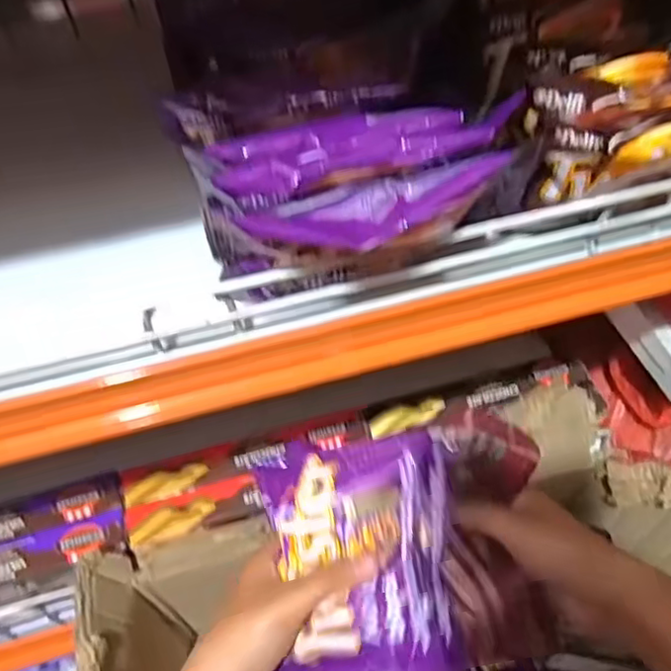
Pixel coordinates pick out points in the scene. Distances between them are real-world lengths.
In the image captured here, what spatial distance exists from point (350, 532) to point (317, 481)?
0.034 m

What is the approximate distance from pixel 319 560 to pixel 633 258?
15.13 inches

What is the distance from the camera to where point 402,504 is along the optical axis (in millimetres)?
329

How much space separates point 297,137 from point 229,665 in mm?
266

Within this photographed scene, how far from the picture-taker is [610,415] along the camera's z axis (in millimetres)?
640

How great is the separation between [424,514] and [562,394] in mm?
220

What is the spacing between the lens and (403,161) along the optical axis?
0.295 metres

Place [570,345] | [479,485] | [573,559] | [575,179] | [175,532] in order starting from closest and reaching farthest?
[575,179] → [573,559] → [479,485] → [175,532] → [570,345]

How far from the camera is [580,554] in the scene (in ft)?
1.109

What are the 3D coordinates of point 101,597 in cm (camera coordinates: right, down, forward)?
(-16.5, 18.7, 43.4)

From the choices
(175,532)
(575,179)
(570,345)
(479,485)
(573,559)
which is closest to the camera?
(575,179)

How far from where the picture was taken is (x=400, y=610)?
0.311m

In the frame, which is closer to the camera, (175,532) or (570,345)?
(175,532)

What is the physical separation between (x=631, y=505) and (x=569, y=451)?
0.076m

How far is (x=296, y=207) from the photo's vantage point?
0.303 metres

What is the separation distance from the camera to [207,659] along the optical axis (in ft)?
1.015

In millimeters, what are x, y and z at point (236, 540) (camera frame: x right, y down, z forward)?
(-71, 148, 442)

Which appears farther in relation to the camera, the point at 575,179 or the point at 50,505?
the point at 50,505

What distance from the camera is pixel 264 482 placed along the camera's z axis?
35.6 centimetres

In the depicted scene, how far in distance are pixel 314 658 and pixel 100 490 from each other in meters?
0.274

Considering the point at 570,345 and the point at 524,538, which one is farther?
the point at 570,345

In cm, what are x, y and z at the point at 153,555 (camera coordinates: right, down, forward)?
(-13.2, 16.2, 45.0)

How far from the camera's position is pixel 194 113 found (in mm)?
346
